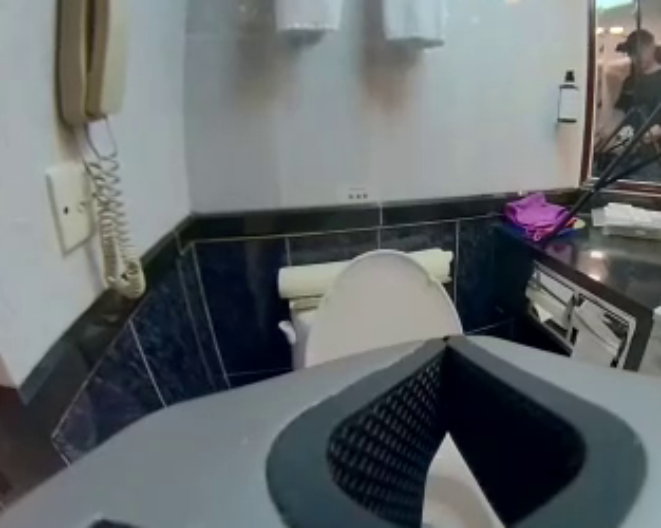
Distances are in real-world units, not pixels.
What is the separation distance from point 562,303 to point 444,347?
2.300ft

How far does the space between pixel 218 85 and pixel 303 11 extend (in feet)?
0.83

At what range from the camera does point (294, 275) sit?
31.25 inches

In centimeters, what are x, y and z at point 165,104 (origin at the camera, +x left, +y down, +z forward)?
(34.6, -29.1, 59.4)

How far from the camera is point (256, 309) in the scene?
0.89 metres

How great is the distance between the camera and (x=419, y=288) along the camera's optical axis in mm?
678

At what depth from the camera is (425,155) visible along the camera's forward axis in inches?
29.61

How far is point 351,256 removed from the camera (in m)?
0.85

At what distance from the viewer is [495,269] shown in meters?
0.90

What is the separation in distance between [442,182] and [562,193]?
448 mm

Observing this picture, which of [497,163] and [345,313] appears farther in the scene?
[497,163]

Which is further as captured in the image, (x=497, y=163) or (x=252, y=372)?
(x=252, y=372)

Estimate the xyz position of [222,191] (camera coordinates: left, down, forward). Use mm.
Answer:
(256, -160, 762)

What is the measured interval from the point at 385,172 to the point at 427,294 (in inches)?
12.49

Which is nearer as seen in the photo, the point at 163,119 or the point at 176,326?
the point at 163,119

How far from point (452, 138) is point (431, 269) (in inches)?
13.72

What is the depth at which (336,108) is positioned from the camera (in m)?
0.69

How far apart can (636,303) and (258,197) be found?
824mm

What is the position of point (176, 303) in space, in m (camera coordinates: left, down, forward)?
(0.315, 0.087, 0.687)

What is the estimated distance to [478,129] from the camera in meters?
0.73

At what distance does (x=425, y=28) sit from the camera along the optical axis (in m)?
0.53
